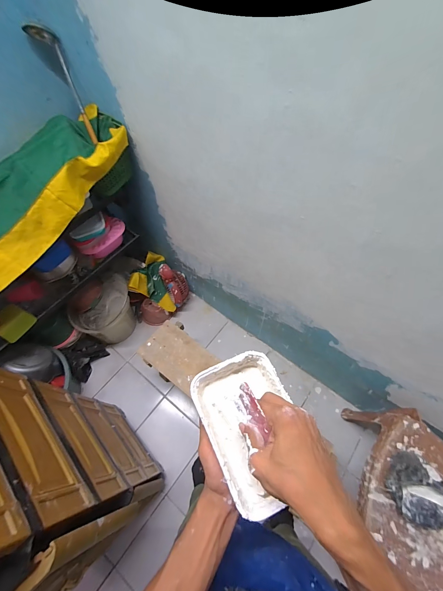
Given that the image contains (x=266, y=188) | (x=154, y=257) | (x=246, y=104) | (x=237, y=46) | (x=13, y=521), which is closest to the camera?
(x=13, y=521)

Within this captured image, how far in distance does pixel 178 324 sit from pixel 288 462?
1.010 metres

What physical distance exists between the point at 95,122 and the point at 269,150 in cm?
68.8

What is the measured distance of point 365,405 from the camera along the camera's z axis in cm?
117.7

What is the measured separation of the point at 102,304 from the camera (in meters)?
1.229

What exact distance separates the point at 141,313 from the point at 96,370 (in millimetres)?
381

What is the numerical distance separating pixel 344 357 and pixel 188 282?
881mm

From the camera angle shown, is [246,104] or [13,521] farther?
[246,104]

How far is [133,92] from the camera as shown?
753 millimetres

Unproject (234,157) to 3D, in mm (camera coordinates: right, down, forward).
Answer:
(36, -364, 680)

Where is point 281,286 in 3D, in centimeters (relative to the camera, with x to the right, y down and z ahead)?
(22.6, -3.6, 97.3)

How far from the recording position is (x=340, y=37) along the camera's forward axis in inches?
16.12

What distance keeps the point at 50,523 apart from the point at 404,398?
1.128 metres

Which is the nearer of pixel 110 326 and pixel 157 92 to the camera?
pixel 157 92

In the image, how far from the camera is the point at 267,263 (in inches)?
36.34

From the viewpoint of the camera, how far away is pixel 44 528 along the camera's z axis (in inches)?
15.69

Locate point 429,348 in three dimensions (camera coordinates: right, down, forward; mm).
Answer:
(580, 149, 719)

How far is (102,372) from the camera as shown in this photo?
1.400 metres

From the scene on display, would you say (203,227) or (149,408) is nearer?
(203,227)

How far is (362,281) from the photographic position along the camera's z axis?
711mm

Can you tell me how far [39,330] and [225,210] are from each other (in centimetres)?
96.7

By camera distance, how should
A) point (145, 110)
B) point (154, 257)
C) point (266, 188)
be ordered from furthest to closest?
1. point (154, 257)
2. point (145, 110)
3. point (266, 188)

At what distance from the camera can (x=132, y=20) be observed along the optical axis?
2.002 ft
